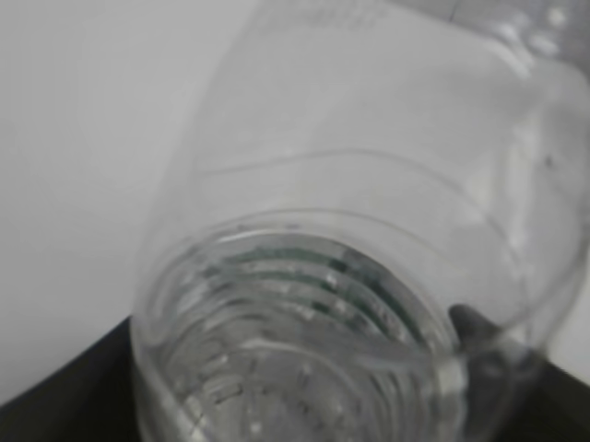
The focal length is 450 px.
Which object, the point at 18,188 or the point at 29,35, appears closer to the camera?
the point at 18,188

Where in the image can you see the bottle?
[322,305]

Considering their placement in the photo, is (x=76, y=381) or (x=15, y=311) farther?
(x=15, y=311)

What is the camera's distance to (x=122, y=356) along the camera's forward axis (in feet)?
0.308

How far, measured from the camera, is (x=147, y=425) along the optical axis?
0.108m

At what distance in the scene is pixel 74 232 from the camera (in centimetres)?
18.2

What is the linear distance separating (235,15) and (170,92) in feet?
0.479

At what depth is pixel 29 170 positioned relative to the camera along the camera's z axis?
0.658 feet

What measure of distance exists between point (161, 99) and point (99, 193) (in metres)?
0.094

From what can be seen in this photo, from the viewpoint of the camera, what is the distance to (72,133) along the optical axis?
0.226m

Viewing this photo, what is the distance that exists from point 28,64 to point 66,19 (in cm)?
7.0

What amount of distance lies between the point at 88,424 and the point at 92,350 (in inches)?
0.68

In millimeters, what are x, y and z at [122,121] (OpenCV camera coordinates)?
(-93, -46, 246)

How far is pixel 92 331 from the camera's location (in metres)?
0.154

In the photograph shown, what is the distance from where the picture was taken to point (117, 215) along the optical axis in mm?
195

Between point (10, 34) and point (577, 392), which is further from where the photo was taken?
point (10, 34)

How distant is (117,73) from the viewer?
27.9 cm

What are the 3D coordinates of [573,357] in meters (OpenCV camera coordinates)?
(0.121, 0.066, 0.198)
